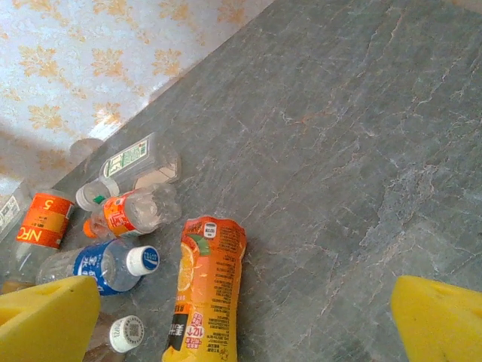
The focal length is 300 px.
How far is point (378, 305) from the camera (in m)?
0.232
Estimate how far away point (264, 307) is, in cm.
27.5
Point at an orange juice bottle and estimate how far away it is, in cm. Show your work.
Pixel: (213, 243)
Edges: (178, 288), (238, 293)
Apparent size = sqrt((238 - 178)**2 + (293 - 288)**2) = 60 px
Actual size ~ 5.3 cm
Depth = focal length * actual size / apparent size = 300 * 5.3 / 60 = 26.5 cm
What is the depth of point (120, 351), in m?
0.282
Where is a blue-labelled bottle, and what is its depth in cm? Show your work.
Pixel: (116, 263)
Edges: (92, 246), (104, 295)
Apparent size = sqrt((104 - 92)**2 + (295 - 246)**2) = 50 px
Actual size ~ 5.6 cm
Depth = focal length * actual size / apparent size = 300 * 5.6 / 50 = 33.6 cm
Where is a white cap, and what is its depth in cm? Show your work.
Pixel: (126, 333)
Edges: (119, 319), (134, 348)
Apparent size = sqrt((134 - 119)**2 + (348 - 319)**2) = 33 px
Actual size ~ 3.1 cm
Depth = focal length * actual size / apparent size = 300 * 3.1 / 33 = 28.2 cm
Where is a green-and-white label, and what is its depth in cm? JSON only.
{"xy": [124, 158], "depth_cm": 39.2}
